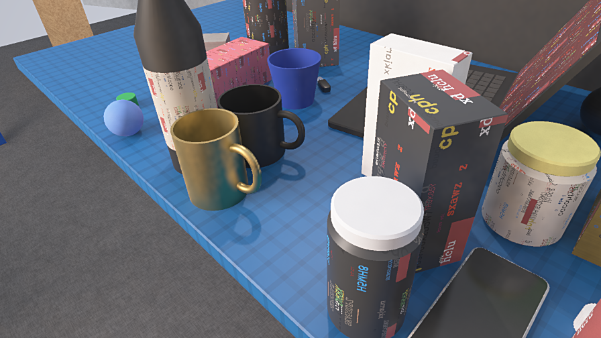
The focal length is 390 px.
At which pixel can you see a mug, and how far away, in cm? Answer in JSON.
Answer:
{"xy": [263, 123], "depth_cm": 50.1}

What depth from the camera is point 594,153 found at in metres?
0.354

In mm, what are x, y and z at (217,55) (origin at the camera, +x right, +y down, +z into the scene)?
(-145, -198, 680)

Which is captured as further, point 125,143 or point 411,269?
point 125,143

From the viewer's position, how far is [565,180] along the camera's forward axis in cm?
35.3

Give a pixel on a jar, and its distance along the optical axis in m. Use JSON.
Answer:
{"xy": [539, 182], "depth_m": 0.360}

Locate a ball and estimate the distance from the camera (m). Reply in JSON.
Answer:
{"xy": [123, 118], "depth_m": 0.583}

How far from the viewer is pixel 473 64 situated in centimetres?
78.2

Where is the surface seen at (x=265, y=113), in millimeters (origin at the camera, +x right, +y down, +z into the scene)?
(-45, -71, 494)

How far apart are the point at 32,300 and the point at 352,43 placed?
151.3 cm

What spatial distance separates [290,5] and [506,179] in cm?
99.0

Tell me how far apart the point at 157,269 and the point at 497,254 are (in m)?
1.446

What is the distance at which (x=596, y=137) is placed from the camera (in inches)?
22.22

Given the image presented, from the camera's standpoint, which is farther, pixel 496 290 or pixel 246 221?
pixel 246 221

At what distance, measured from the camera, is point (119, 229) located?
69.40 inches

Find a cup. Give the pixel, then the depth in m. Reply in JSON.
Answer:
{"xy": [295, 80], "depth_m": 0.622}

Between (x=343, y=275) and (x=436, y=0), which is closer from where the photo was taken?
(x=343, y=275)

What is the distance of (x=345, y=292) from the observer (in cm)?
30.0

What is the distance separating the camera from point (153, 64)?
0.435 metres

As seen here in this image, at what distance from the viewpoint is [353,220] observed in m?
0.267

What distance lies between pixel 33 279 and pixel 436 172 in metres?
1.781
